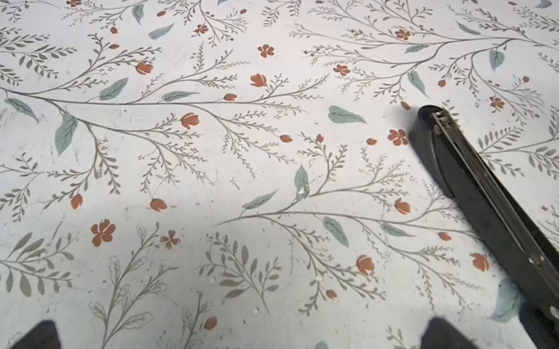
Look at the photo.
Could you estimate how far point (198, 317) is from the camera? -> 222 millimetres
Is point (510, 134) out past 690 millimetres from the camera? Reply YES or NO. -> NO
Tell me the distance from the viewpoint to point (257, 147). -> 289 millimetres
